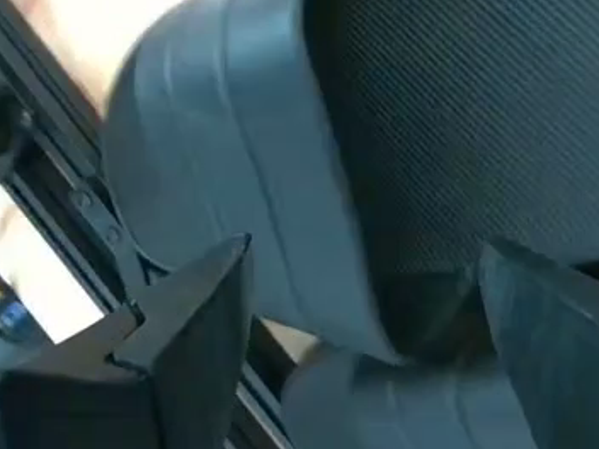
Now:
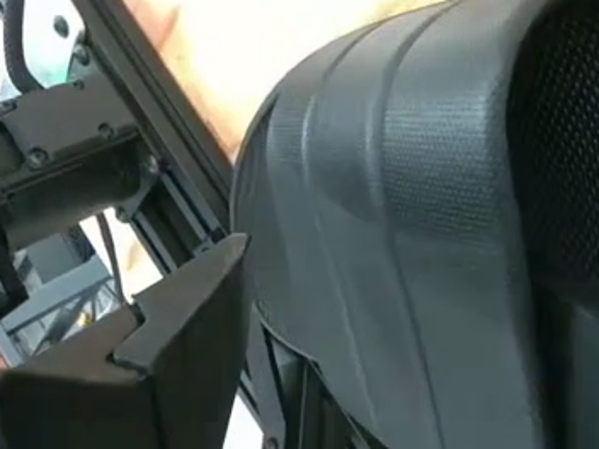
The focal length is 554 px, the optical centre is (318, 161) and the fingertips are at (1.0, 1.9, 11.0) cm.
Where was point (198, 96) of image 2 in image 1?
[66, 56]
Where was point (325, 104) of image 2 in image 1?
[181, 43]
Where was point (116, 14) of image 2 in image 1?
out of view
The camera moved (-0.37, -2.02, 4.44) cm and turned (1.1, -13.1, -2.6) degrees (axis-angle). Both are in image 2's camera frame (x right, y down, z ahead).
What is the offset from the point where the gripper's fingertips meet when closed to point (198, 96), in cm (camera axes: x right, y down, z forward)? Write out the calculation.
Match in image 1: (66, 56)
Lens distortion: small
Corrected for the turn = (66, 56) rotated by (-1.1, 13.1, 2.6) degrees = (212, 66)
Disparity in y = 66 - 96 = -30 px
Pixels from centre = 66 - 161 = -95 px
Depth = (focal length * move down - pixels from centre * move ahead) / disparity = (554 * (-2.02) - (-95) * 4.44) / (-30) = (-1119.08 - (-421.8)) / (-30) = -697.28 / (-30) = 23.2 cm
Right of the camera = (x - centre x) * depth / focal length = (198 - 318) * 23.2 / 554 = -5.0 cm
Down from the camera = (y - centre y) * depth / focal length = (96 - 161) * 23.2 / 554 = -2.7 cm
From the fingertips = (right, down, depth) - fingertips = (-5.0, -2.7, 23.2) - (1.0, 1.9, 11.0) = (-6.0, -4.6, 12.2) cm
Between the fingers? no
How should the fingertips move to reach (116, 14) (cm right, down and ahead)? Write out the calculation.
Match in image 1: out of view, so can't triangulate
Estimated depth ≈ 24.0 cm
Right of the camera = (x - centre x) * depth / focal length = (116 - 318) * 24.0 / 554 = -8.8 cm
Down from the camera = (y - centre y) * depth / focal length = (14 - 161) * 24.0 / 554 = -6.4 cm
From the fingertips = (right, down, depth) - fingertips = (-8.8, -6.4, 24.0) - (1.0, 1.9, 11.0) = (-9.8, -8.3, 13.0) cm
Between the fingers? no
